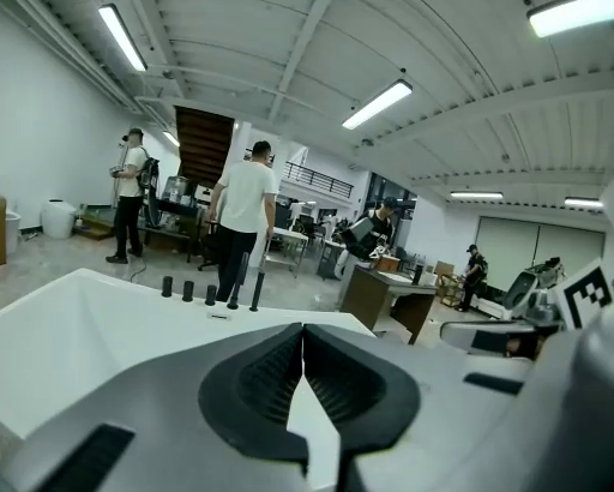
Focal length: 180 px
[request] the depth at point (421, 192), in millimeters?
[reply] 4415 mm.
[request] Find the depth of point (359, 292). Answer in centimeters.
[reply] 161.6 cm.
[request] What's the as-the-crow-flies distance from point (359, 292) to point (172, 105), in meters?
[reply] 4.510 m.
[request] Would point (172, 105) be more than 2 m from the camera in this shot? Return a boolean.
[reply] True
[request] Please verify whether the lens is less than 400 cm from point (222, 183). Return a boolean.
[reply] True
